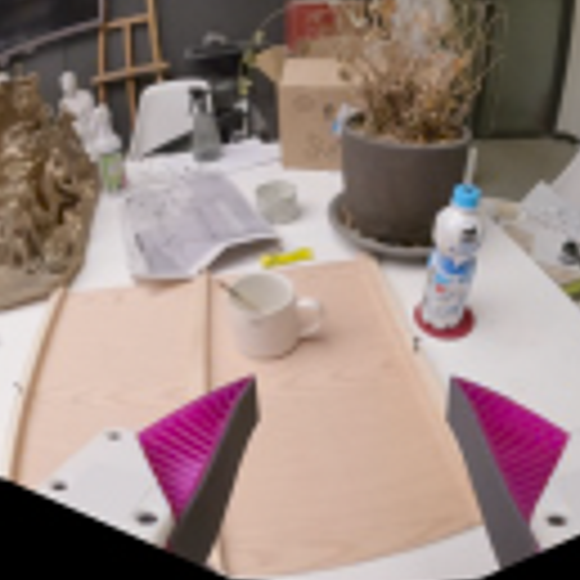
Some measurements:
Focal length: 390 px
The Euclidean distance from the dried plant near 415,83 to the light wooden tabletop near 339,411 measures 0.50 m.
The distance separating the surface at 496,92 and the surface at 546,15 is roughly 1.01 m.
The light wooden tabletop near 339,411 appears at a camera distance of 0.44 m.
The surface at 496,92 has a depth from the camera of 2.84 m.
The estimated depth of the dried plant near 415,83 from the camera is 0.53 m.
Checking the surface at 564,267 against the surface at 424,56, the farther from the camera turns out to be the surface at 564,267.
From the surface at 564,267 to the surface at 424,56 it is 0.82 m.
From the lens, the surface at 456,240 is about 0.43 m away.
